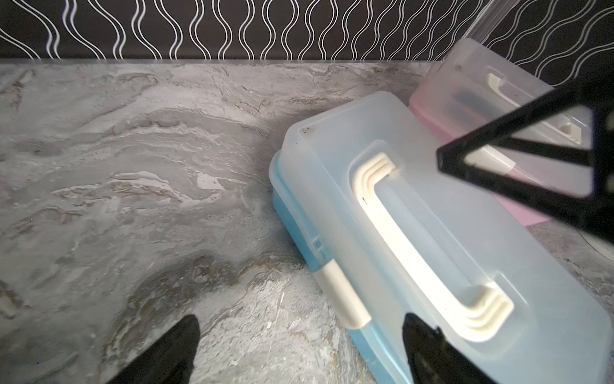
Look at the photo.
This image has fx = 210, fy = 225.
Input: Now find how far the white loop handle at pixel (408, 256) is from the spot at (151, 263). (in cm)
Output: Between the spot at (151, 263) and the white loop handle at pixel (408, 256), the distance is 24.0 cm.
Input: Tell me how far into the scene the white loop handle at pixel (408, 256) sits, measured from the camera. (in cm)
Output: In camera coordinates, the white loop handle at pixel (408, 256) has a depth of 14.6 cm.
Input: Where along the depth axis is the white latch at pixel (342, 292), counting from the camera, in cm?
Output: The white latch at pixel (342, 292) is at a depth of 16.8 cm.
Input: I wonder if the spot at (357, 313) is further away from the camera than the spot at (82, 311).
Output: no
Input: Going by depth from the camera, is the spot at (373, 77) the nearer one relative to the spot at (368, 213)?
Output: no
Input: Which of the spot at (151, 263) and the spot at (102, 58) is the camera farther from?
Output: Out of the spot at (151, 263) and the spot at (102, 58), the one further from the camera is the spot at (102, 58).
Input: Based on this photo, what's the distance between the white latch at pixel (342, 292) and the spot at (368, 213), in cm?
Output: From the white latch at pixel (342, 292) to the spot at (368, 213) it is 6.4 cm.
